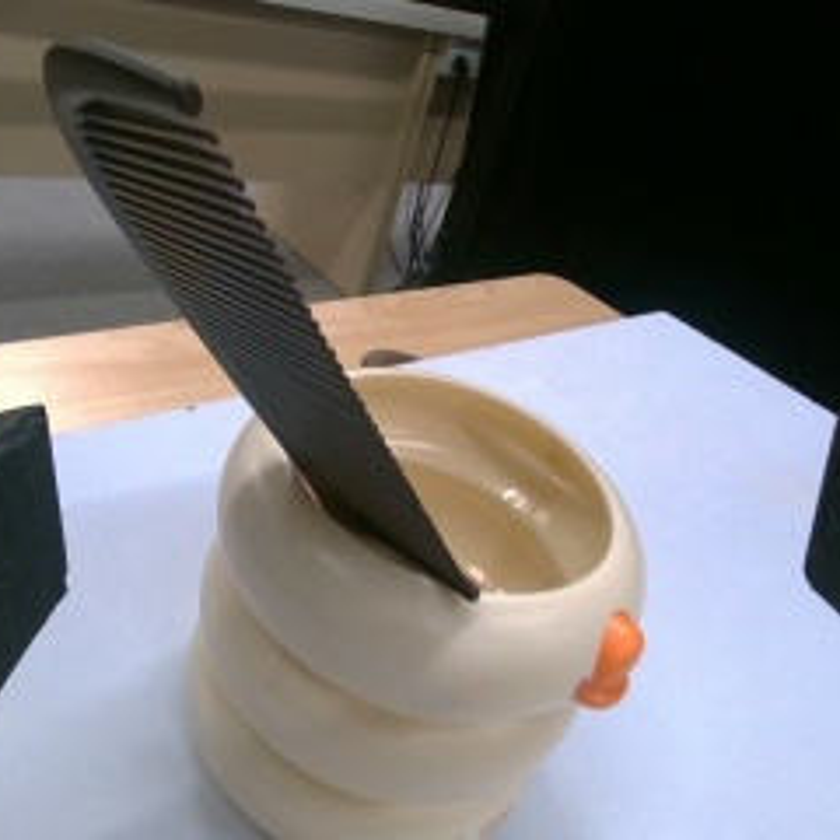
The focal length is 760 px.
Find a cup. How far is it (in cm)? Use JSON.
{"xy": [418, 684], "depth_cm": 14.8}
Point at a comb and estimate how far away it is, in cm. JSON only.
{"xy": [225, 295], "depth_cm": 10.7}
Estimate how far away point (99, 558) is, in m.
0.257
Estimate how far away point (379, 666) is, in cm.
14.8
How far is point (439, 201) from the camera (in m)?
1.897
